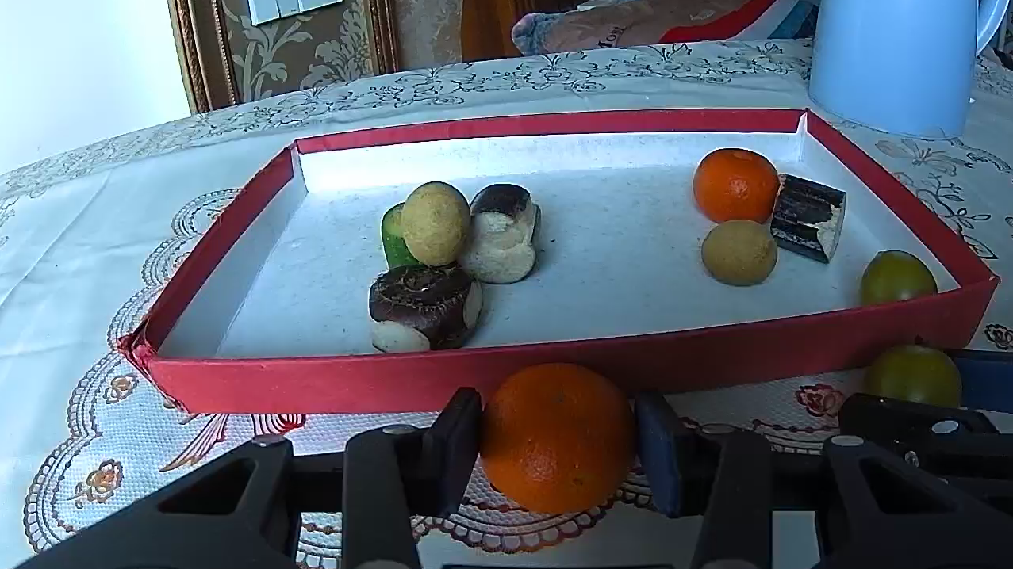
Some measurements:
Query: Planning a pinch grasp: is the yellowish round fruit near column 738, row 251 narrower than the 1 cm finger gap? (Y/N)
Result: N
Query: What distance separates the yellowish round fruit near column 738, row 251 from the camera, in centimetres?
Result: 23.1 cm
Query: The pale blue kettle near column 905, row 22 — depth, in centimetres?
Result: 37.5 cm
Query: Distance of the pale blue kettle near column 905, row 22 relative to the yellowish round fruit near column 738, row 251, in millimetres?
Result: 302 mm
